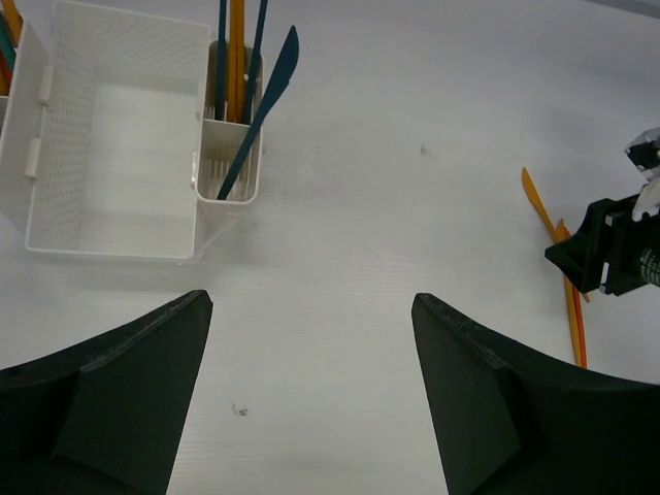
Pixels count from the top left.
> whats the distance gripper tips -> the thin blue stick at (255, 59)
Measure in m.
0.237
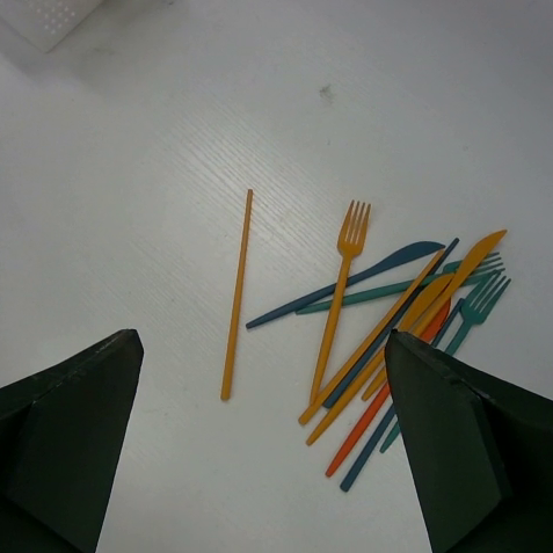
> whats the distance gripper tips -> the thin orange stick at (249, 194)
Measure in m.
0.286
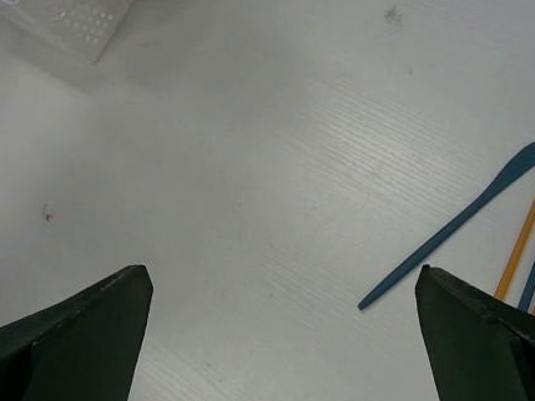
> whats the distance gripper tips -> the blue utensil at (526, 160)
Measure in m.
0.266
